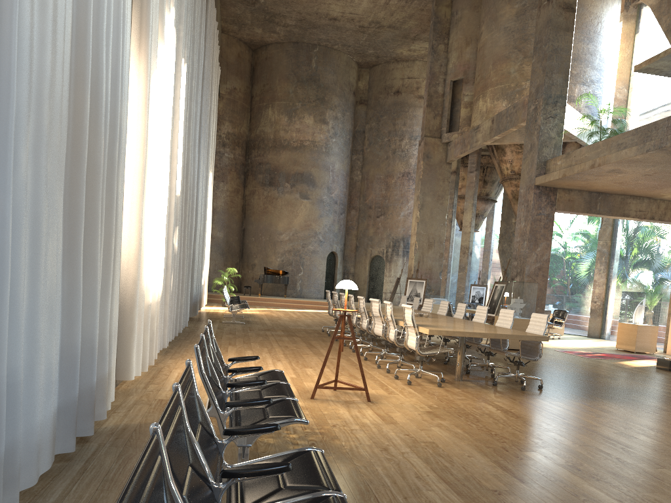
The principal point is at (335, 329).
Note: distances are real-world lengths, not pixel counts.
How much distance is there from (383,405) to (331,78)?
23186 mm

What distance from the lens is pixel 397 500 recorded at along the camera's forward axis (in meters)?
3.41

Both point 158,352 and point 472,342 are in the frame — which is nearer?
point 158,352

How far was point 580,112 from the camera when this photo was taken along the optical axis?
16514mm

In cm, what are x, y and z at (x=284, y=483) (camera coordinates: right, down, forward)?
(-22, 67, 249)

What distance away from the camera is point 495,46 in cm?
1730

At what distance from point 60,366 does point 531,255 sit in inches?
483

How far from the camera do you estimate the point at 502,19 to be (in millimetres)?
17089

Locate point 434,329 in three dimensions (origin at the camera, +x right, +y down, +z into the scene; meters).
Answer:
(1.22, 0.00, 7.12)

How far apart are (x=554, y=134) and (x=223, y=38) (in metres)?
17.2

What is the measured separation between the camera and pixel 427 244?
2049cm

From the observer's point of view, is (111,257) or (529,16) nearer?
(111,257)

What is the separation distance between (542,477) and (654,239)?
1634 inches

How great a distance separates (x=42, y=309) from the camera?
116 inches

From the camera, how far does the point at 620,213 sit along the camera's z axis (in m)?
14.1

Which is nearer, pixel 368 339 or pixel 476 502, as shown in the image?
pixel 476 502

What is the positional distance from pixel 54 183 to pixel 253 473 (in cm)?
198

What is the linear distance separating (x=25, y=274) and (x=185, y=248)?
26.0 ft

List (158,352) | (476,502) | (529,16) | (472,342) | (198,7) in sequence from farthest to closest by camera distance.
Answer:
1. (529,16)
2. (198,7)
3. (472,342)
4. (158,352)
5. (476,502)

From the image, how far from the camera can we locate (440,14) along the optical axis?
19.9 metres

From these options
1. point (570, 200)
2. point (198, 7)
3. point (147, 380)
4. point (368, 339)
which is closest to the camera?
point (147, 380)

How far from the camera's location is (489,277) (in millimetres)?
25079

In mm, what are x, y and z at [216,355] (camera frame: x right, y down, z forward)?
(-1008, 220, 4880)
